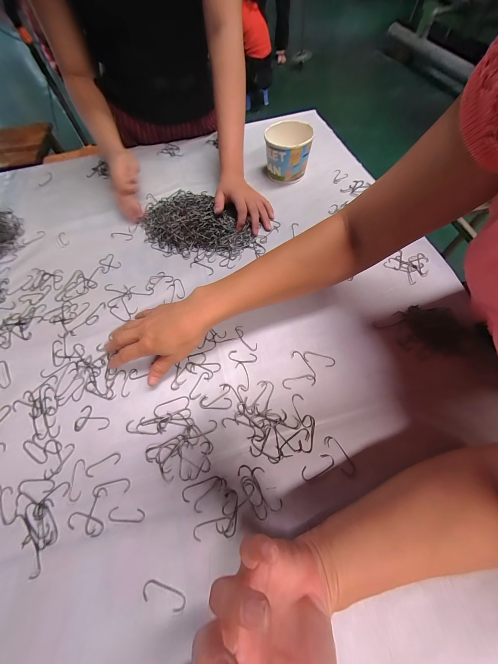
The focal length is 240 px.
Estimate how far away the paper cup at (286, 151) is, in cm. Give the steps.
Edge pixels: (289, 119), (289, 183)
True size ≈ 12.8 cm
Size in the image = 183 − 119 = 64 px
Depth = focal length × true size / size in the image = 240 × 12.8 / 64 = 48.0 cm
